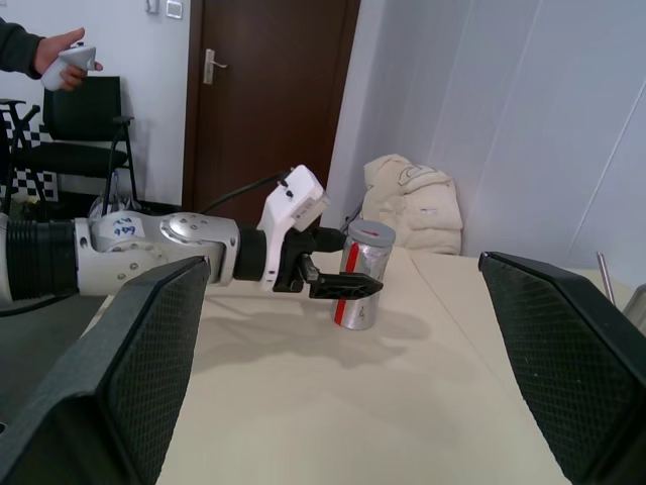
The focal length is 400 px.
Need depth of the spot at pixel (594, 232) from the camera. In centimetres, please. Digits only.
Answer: 81.7
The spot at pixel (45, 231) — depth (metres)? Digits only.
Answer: 0.284
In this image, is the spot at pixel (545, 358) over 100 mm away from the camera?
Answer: No
